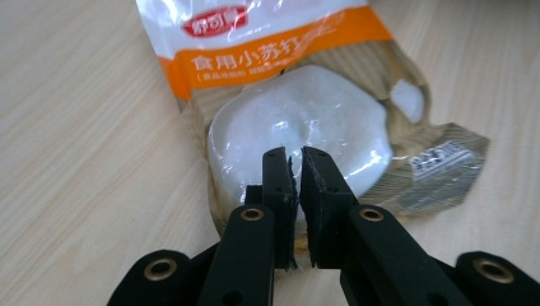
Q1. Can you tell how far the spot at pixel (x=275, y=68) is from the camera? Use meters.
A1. approximately 0.170 m

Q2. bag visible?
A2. yes

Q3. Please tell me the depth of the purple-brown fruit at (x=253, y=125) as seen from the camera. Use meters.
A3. not in view

